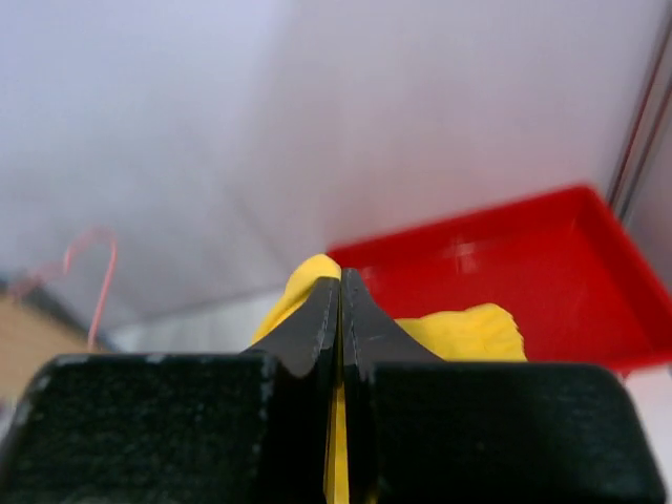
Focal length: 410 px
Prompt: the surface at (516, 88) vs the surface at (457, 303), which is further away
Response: surface at (457, 303)

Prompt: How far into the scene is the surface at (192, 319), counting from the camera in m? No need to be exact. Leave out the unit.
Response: 0.76

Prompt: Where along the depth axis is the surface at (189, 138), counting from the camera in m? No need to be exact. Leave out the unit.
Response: 0.50

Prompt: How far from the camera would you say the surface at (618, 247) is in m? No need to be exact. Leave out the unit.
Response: 0.58

